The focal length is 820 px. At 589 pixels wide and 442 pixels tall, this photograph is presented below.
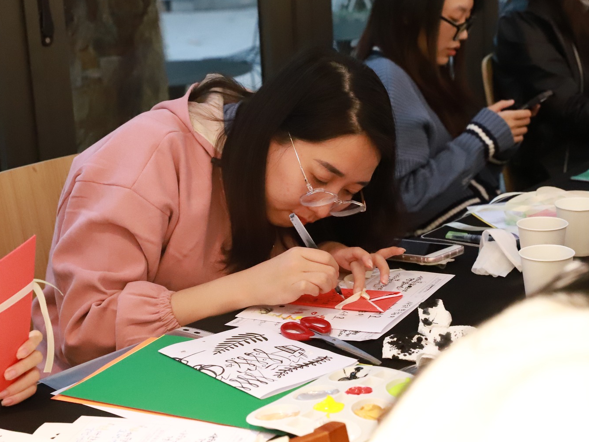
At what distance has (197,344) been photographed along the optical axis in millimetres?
1236

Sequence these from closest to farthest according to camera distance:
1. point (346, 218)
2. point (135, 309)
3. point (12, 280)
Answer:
point (12, 280)
point (135, 309)
point (346, 218)

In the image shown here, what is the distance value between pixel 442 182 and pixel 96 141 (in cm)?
117

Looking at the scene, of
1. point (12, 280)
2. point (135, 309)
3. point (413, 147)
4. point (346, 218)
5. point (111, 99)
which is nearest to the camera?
point (12, 280)

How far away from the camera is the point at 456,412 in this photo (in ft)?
1.27

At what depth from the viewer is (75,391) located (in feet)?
3.66

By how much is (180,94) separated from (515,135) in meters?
1.19

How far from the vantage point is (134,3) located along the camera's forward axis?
2722 mm

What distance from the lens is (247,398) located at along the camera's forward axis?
105 cm

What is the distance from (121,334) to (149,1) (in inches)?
66.8

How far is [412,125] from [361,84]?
739 millimetres

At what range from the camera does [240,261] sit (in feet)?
5.24

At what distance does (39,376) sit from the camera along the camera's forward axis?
3.81ft

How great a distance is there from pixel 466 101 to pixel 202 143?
3.95ft

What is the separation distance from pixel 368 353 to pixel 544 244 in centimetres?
42

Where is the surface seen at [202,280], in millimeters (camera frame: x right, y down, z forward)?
(-181, 117, 1611)

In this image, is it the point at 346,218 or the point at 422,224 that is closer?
the point at 346,218

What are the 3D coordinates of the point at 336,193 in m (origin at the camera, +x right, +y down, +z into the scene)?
(0.08, -0.05, 1.58)

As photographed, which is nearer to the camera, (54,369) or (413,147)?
(54,369)

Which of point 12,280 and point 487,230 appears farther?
point 487,230

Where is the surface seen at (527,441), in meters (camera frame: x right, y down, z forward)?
(0.10, 0.09, 0.35)

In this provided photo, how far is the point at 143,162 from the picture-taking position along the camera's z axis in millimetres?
1531

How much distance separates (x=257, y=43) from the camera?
3.17 m
